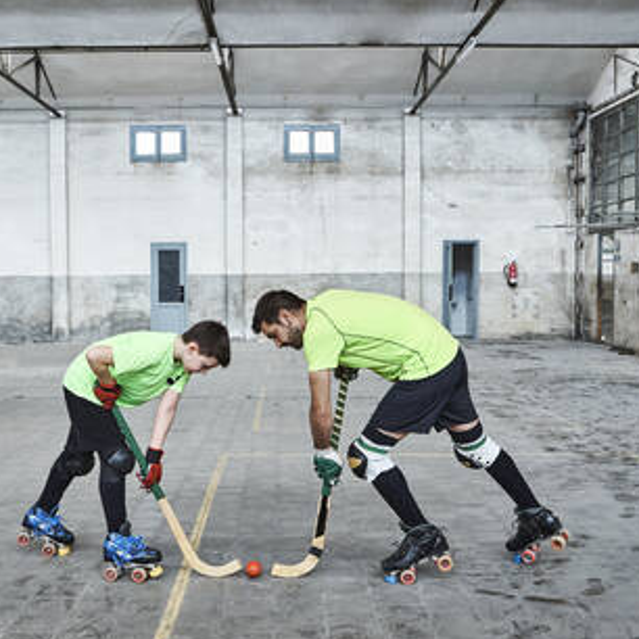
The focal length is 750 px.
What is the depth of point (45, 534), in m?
4.234
